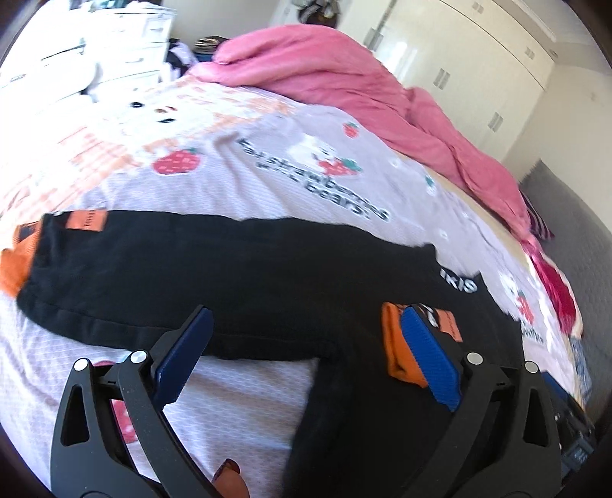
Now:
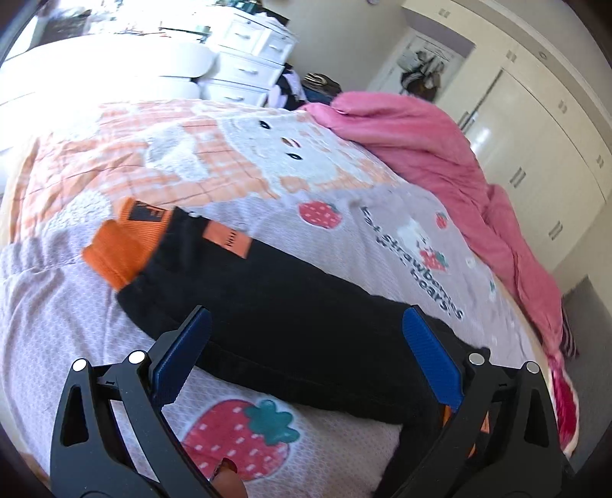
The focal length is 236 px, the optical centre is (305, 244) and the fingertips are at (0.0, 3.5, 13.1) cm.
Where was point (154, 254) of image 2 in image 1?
[33, 259]
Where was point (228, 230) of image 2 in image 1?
[86, 212]
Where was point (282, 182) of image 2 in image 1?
[147, 149]
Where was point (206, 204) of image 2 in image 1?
[76, 199]
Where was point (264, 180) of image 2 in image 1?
[127, 154]
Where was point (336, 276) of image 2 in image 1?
[196, 214]
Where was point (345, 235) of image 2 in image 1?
[209, 171]
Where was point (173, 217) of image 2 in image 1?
[43, 223]
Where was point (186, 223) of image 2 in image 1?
[51, 223]
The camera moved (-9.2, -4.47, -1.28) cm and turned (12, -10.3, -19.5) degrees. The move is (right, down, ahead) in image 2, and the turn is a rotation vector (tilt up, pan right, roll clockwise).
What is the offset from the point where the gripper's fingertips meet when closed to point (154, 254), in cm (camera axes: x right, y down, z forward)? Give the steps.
Same point in image 1: (33, 259)
Lens distortion: too large to triangulate
Depth by eye ~ 14.7 cm
Right of the camera ~ -11.1 cm
Down from the camera ~ 0.7 cm
From the fingertips = (right, down, depth) - fingertips = (-11.1, 0.7, 14.7) - (0.0, 3.5, 13.1) = (-11.1, -2.8, 1.6) cm
Would closing now pinch that exact spot? no
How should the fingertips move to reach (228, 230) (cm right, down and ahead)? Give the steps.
Same point in image 1: (86, 212)
Lens distortion: too large to triangulate
Depth by eye ~ 20.7 cm
Right of the camera ~ -7.1 cm
Down from the camera ~ -1.3 cm
From the fingertips = (right, down, depth) - fingertips = (-7.1, -1.3, 20.7) - (0.0, 3.5, 13.1) = (-7.1, -4.8, 7.6) cm
Would closing now pinch that exact spot? no
